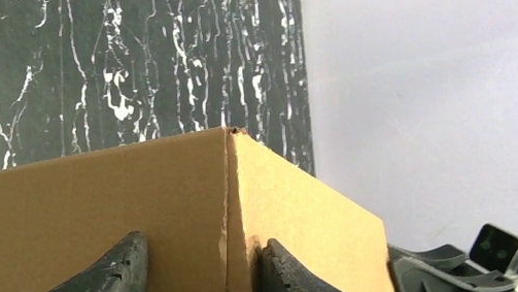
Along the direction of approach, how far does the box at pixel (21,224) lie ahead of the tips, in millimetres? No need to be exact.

22 millimeters.

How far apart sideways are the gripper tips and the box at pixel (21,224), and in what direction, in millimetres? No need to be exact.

73 millimeters to the left.

